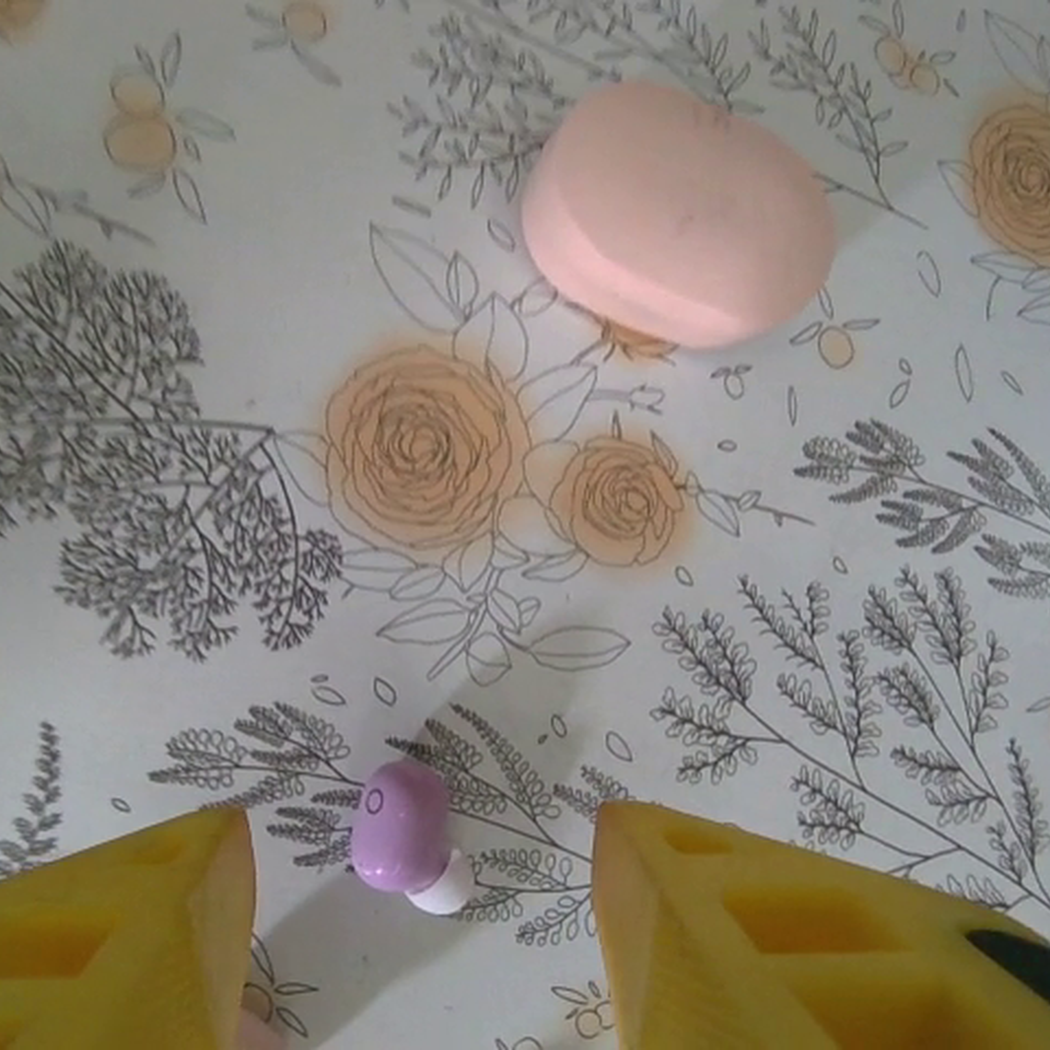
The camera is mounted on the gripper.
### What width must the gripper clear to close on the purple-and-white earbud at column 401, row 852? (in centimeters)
1.7 centimetres

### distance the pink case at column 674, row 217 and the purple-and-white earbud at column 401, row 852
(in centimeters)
12.1 centimetres

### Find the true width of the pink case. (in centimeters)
5.9 centimetres

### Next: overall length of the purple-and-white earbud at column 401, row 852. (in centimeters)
2.8 centimetres

